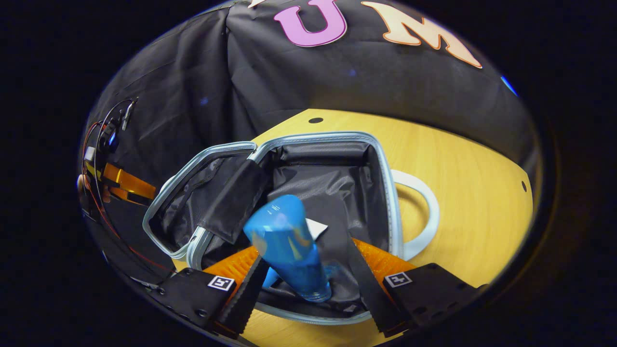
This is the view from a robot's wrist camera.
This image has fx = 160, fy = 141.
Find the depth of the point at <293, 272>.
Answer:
About 92 millimeters.
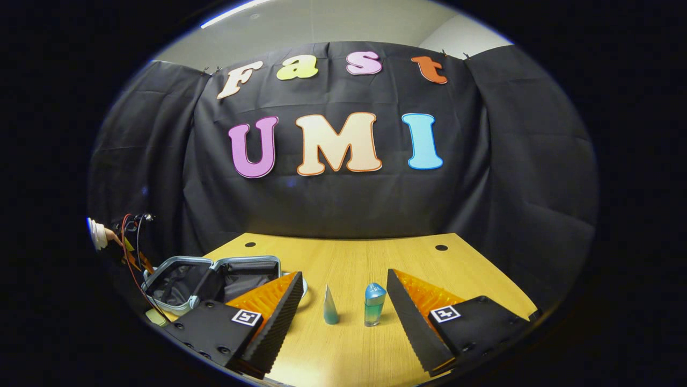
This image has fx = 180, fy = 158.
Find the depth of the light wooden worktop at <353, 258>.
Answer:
About 625 millimeters.
